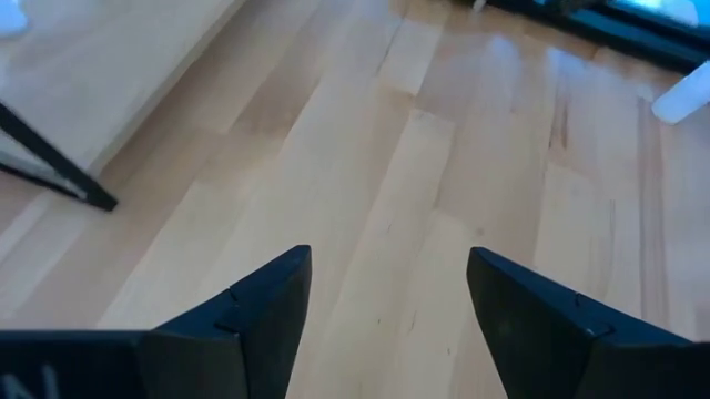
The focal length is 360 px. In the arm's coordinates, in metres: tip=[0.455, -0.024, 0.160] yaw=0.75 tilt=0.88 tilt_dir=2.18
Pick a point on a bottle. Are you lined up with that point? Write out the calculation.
Bottle: at (686, 98)
Where the gripper would land, going straight down: (335, 343)
Offset right in the picture ≈ 0.350 m
Offset up in the picture ≈ 0.237 m
Picture right, in the arm's axes = (cos(yaw), sin(yaw)) = (cos(0.75), sin(0.75)) = (0.732, 0.682)
Picture up, in the arm's axes = (-sin(yaw), cos(yaw)) = (-0.682, 0.732)
Move = offset right × picture right + offset up × picture up = 0.350 × (0.732, 0.682) + 0.237 × (-0.682, 0.732) = (0.095, 0.412) m
New position = tip + move = (0.455, -0.024) + (0.095, 0.412) = (0.550, 0.388) m
Length of the move = √(0.095² + 0.412²) = 0.423 m
Lined up (within 0.02 m)? 0.423 ≥ 0.02, so no
